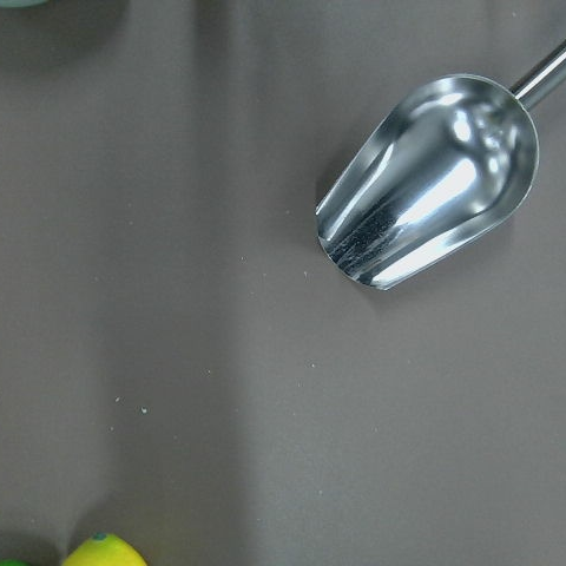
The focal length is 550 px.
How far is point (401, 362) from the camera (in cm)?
37.3
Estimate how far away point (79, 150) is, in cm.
36.6
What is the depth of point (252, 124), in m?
0.37
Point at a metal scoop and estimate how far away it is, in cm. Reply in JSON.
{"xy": [429, 201], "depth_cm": 34.8}
